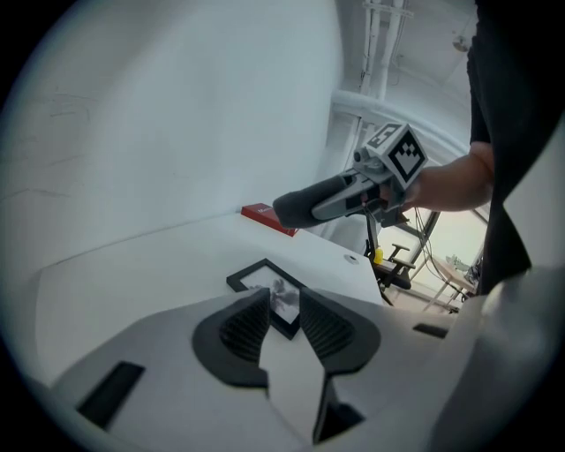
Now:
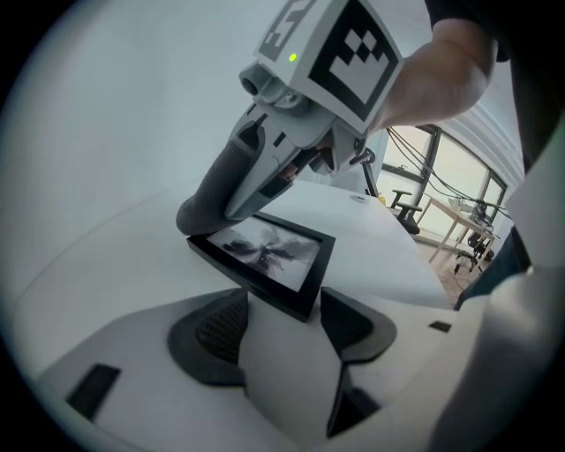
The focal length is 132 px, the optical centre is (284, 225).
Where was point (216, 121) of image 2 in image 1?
[251, 167]
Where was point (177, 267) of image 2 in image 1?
[218, 295]
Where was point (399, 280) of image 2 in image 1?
hidden
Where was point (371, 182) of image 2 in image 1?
[372, 234]
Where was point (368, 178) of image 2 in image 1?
[370, 231]
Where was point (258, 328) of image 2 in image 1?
[266, 339]
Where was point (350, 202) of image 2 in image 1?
[342, 261]
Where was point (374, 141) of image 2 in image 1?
hidden
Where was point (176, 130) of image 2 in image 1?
[219, 172]
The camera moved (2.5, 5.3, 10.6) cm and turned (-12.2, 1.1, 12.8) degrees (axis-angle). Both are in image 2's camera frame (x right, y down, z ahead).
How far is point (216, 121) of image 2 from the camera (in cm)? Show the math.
Match in image 1: (251, 167)
Lens distortion: too large to triangulate
Depth ~ 37.8 cm
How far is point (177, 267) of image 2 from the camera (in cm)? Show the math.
Match in image 1: (218, 295)
Lens distortion: too large to triangulate
Depth ~ 11.9 cm
